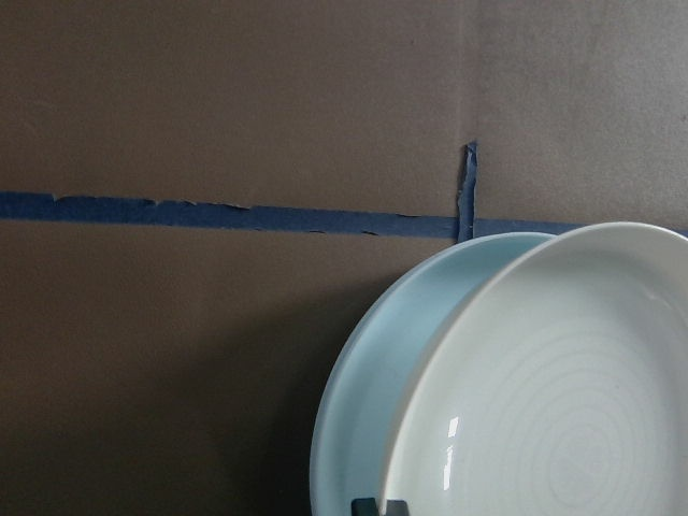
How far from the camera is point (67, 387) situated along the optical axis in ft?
0.58

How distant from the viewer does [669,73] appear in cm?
26.1

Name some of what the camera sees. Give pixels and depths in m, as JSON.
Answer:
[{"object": "light blue plate", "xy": [376, 388], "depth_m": 0.202}]

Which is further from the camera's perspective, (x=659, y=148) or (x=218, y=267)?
(x=659, y=148)

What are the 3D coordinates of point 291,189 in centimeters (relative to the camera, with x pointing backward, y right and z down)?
(-20.0, -2.0, -3.1)

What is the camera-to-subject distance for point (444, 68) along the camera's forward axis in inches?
8.70

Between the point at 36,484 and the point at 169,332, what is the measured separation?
0.218ft

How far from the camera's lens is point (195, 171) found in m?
0.19

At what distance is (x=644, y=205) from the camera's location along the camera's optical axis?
255mm

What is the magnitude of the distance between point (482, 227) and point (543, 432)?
0.293 ft

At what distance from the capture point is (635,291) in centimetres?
19.0

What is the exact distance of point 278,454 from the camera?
19.8 cm

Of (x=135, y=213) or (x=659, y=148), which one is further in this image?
(x=659, y=148)

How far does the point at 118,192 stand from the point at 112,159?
1.2 centimetres

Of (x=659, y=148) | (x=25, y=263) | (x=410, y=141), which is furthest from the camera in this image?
(x=659, y=148)

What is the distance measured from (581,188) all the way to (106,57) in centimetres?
21.1

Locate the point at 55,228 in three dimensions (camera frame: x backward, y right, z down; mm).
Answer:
(-175, -100, -14)

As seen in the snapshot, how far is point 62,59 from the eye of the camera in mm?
176
